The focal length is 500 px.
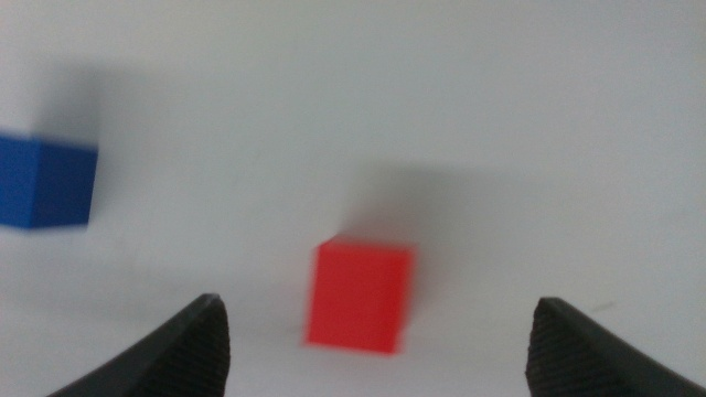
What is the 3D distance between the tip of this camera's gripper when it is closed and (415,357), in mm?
188

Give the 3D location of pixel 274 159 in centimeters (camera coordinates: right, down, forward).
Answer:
(-4.4, -2.6, 30.5)

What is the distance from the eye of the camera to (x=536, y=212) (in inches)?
11.35

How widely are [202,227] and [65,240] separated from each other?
0.091 m

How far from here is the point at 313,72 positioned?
0.303m

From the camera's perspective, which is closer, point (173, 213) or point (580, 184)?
point (580, 184)

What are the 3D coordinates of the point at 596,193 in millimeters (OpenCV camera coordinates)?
(143, -4, 285)

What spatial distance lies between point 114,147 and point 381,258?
194 millimetres

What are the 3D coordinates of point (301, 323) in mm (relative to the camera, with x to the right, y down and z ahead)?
(-27, 74, 301)

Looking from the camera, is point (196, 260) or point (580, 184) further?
point (196, 260)

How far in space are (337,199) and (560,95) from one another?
5.62 inches

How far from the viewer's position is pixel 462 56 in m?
0.294

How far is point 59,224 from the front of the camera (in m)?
0.294

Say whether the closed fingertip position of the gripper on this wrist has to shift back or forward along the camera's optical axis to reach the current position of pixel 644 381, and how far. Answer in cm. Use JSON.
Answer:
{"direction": "back", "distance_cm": 3.9}

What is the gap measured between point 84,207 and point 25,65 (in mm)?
103

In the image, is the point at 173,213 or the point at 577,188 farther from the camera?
the point at 173,213

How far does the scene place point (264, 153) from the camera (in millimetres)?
306

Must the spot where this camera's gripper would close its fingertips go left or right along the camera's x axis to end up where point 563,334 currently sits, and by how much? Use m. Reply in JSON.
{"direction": "right", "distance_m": 0.036}

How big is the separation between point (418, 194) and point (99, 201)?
200 mm

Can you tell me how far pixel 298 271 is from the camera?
302 millimetres

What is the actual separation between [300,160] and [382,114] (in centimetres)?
5.7

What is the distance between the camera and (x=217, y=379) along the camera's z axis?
0.368 feet

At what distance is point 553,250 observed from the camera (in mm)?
287

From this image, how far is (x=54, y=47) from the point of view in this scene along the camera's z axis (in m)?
0.322

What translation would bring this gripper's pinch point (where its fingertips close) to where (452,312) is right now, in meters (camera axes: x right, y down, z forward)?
(0.055, 0.033, 0.173)
